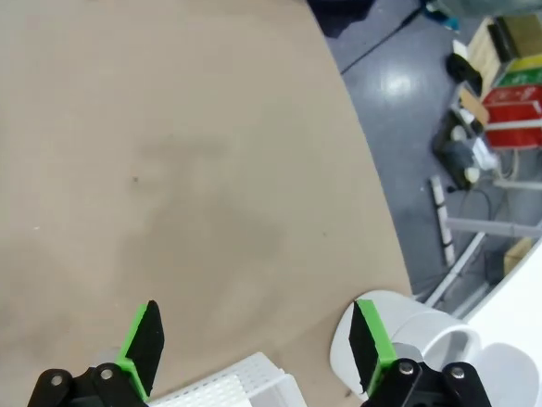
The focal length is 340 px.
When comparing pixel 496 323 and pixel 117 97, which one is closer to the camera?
pixel 117 97

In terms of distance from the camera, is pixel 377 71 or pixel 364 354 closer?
pixel 364 354

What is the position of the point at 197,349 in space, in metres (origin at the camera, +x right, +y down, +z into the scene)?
(-0.079, 0.157, 0.334)

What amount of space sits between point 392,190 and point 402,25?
843 mm

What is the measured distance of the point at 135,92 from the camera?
294 mm

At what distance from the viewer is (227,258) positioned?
1.110 feet

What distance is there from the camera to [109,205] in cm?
29.4

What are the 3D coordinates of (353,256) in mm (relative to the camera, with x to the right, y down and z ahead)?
(99, 63, 391)

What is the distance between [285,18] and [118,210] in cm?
27.3

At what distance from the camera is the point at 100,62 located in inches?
10.97

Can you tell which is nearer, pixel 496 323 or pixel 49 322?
pixel 49 322

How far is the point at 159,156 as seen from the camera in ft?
1.010

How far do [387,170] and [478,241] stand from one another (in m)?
0.811

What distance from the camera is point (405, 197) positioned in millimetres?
1506

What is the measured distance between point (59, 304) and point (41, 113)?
0.190 meters

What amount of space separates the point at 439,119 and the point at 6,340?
184.6cm

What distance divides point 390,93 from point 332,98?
4.070ft

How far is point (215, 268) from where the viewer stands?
0.335 m

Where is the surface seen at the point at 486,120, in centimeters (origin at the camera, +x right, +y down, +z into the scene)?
(120.3, -47.3, 156.9)

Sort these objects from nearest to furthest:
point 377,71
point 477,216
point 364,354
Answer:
1. point 364,354
2. point 377,71
3. point 477,216

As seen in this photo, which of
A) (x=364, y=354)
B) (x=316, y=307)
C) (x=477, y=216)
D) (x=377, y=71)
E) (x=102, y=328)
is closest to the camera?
(x=364, y=354)

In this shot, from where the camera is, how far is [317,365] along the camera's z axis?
1.274 feet

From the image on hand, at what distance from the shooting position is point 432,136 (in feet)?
5.110
